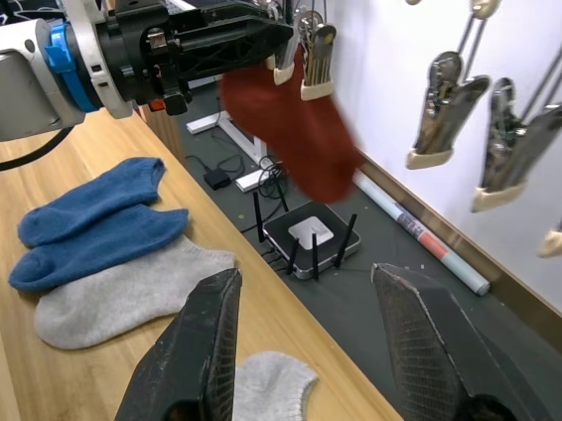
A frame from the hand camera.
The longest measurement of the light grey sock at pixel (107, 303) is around 7.5 inches.
